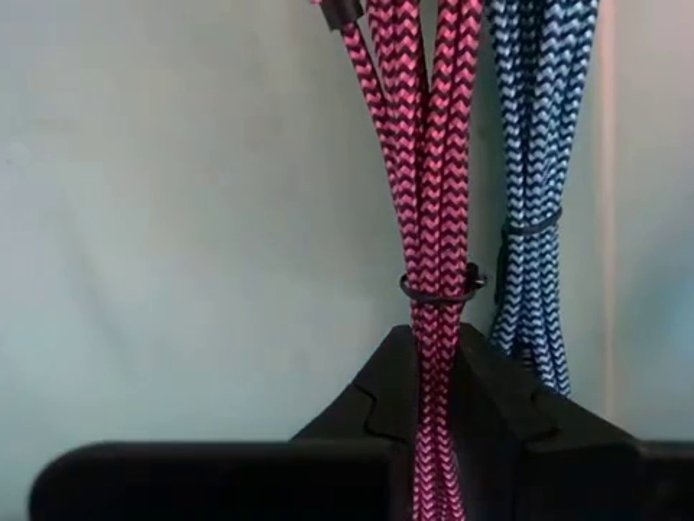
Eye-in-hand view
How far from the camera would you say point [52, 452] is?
16.7 centimetres
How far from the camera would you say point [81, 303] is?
14.1 centimetres
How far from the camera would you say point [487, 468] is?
6.9 centimetres
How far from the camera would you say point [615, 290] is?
12.7 centimetres
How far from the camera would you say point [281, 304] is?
13.5 centimetres
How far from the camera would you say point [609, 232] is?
12.1 centimetres
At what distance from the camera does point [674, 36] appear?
10.0 centimetres
